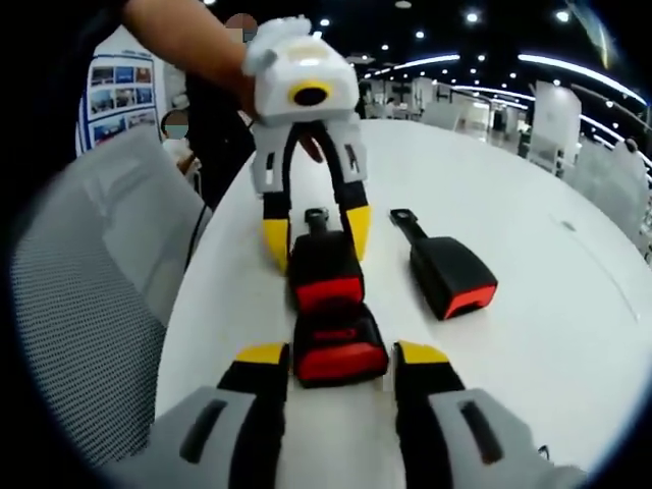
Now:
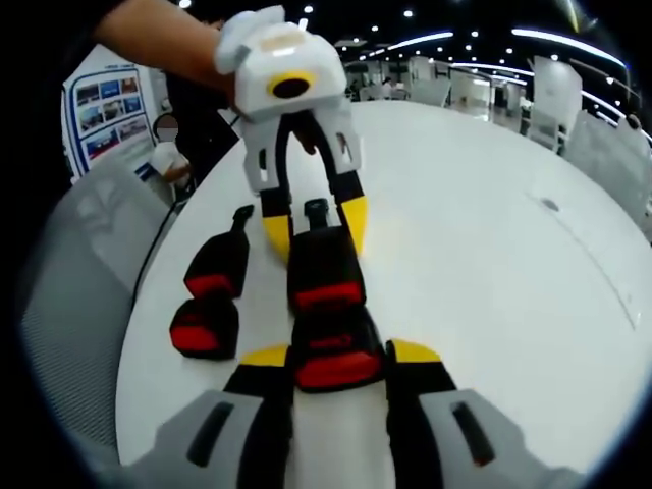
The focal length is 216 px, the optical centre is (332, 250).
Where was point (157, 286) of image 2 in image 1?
[207, 292]
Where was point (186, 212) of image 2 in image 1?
[225, 208]
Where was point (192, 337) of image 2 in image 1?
[341, 360]
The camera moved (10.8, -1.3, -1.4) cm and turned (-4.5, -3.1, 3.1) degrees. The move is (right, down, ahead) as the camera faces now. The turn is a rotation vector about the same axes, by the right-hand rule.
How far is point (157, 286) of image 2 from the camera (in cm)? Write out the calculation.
Same point in image 1: (207, 292)
Lens distortion: too large to triangulate
Depth by eye ≈ 19.2 cm
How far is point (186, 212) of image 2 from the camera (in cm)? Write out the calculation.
Same point in image 1: (225, 208)
Lens distortion: too large to triangulate
Depth by eye ≈ 32.3 cm
